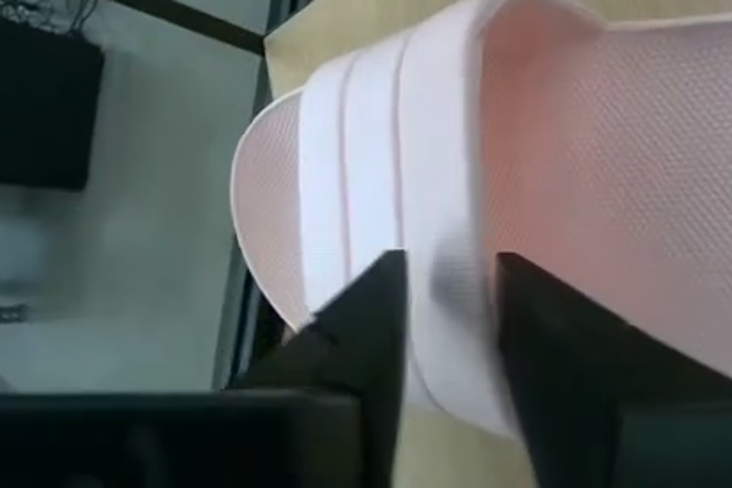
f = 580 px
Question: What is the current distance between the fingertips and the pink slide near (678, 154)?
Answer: I'd put it at 5.5 centimeters.

